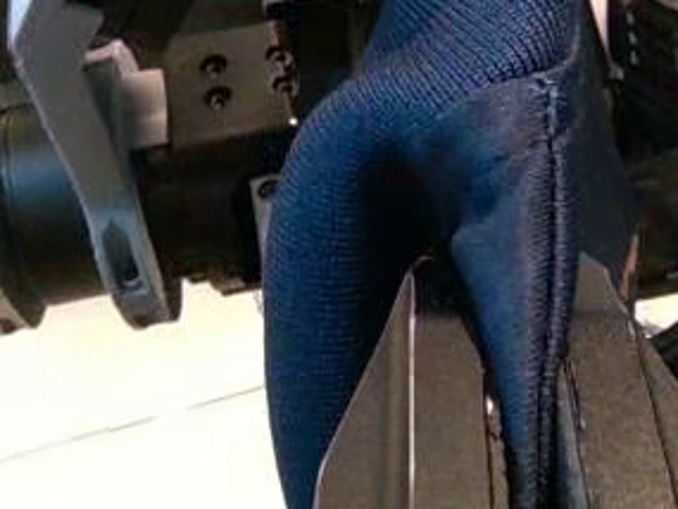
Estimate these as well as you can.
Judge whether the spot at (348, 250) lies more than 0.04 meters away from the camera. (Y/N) Y
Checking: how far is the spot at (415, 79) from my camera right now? 9.2 centimeters
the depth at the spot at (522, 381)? 7.4 centimeters
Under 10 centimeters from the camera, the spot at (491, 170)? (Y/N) Y
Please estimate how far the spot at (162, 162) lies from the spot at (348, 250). 13.3 centimeters
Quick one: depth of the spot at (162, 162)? 22.6 centimeters
